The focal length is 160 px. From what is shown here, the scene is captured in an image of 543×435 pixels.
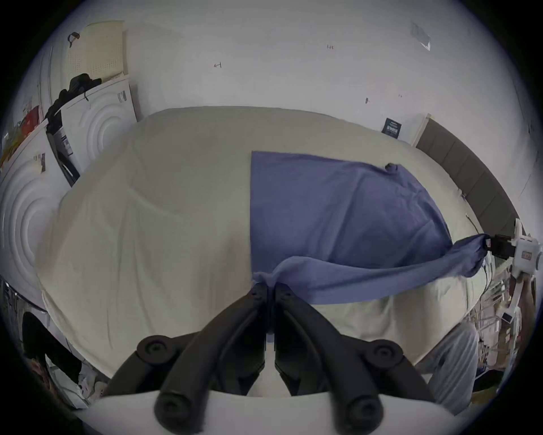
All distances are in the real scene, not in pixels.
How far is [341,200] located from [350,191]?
0.046 meters

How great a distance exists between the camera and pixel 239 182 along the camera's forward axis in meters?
0.320

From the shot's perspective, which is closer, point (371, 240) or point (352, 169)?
point (371, 240)

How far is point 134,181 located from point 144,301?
30.0 cm

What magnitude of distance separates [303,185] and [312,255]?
161 mm

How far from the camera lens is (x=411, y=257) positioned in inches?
9.61

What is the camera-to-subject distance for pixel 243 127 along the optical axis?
518 millimetres

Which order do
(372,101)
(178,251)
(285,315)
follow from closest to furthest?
(285,315)
(178,251)
(372,101)

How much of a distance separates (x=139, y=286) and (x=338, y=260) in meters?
0.314

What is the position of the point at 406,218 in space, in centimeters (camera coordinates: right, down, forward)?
(33.6, 0.1, 31.0)

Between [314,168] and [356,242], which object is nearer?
[356,242]

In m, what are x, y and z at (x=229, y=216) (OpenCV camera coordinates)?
(-0.072, -0.003, 0.266)

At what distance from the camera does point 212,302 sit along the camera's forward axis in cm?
18.0

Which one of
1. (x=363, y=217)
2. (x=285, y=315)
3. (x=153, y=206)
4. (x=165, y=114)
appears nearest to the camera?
(x=285, y=315)

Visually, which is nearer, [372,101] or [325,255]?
[325,255]

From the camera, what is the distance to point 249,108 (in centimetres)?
76.3

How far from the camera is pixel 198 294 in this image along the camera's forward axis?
183 millimetres

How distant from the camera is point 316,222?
27.9 centimetres

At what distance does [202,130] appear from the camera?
490 mm

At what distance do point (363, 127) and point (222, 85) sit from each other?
0.924m

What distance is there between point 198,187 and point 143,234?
0.143 m

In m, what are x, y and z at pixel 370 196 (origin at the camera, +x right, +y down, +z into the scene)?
(0.238, -0.053, 0.338)

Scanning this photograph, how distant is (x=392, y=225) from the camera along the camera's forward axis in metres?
0.290
